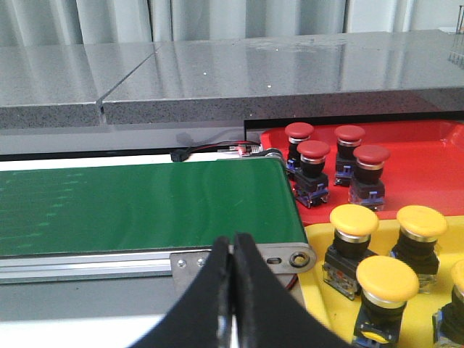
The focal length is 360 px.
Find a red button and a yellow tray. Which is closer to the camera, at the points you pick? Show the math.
Red button: pixel (297, 130), depth ≈ 46.4 cm
Yellow tray: pixel (337, 312), depth ≈ 30.6 cm
Depths: 30.6 < 46.4
Closer to the camera: yellow tray
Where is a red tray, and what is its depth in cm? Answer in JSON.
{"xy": [423, 174], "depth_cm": 50.2}
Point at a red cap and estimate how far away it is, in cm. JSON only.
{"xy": [367, 154], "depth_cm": 39.4}
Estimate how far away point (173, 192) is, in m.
0.359
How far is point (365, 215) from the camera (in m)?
0.296
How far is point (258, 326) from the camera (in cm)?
6.6
